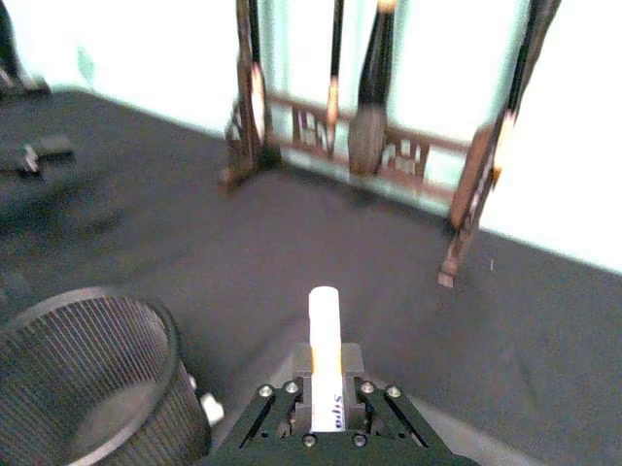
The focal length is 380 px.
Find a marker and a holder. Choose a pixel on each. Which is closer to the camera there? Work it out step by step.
Marker: at (326, 340), depth ≈ 15.5 cm
Holder: at (88, 389), depth ≈ 22.5 cm
Compare the depths: 15.5 < 22.5
Answer: marker
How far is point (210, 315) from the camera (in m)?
0.303
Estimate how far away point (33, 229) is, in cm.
38.2
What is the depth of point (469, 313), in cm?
30.3
